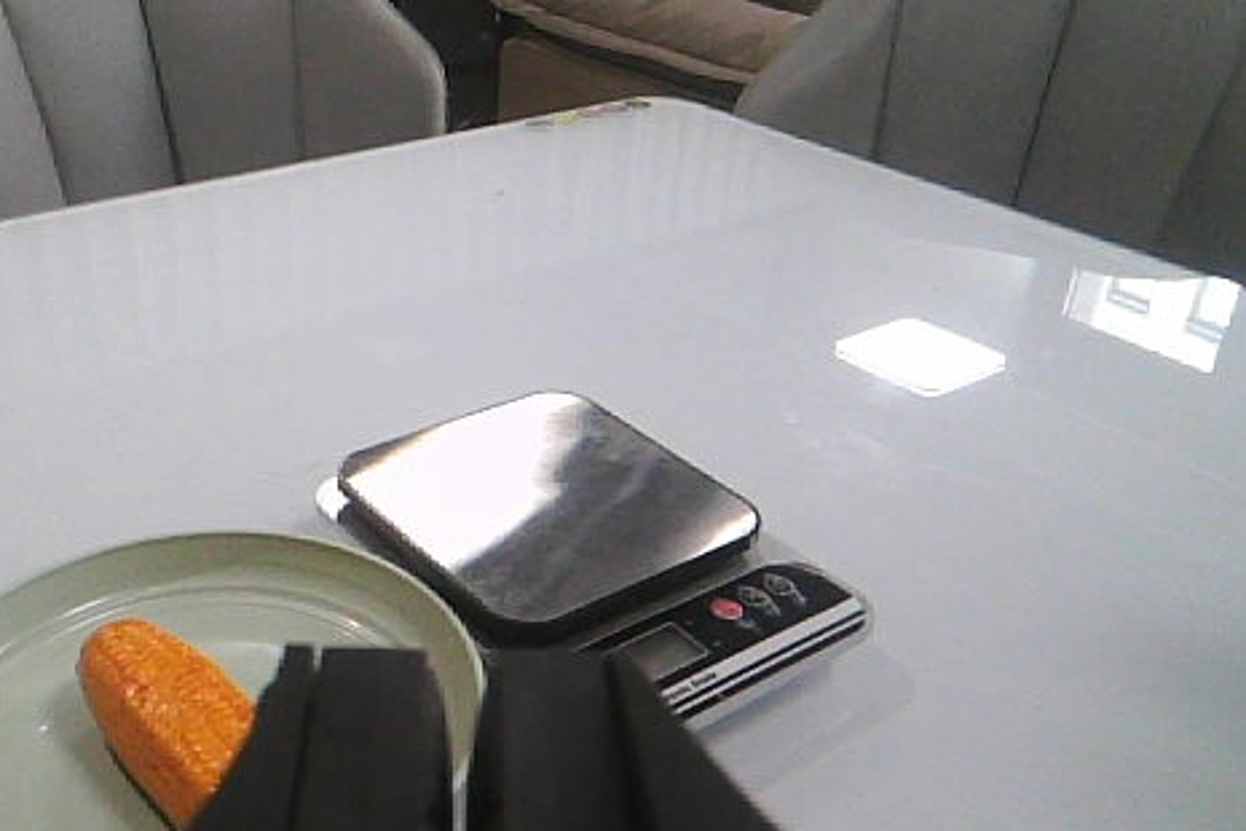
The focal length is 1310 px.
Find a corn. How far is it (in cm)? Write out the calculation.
Pixel: (172, 714)
Edges: (116, 753), (211, 658)
Span in pixels = √((211 − 116)² + (753 − 658)²) = 134 px
True span ≈ 4.1 cm
Distance = focal length × true span / span in pixels = 1310 × 4.1 / 134 = 40.1 cm
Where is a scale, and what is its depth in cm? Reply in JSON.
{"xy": [547, 518], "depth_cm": 53.0}
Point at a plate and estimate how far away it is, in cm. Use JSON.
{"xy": [12, 800], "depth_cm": 42.6}
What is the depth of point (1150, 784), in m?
0.465
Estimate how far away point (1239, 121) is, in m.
1.037
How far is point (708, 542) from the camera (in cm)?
52.0
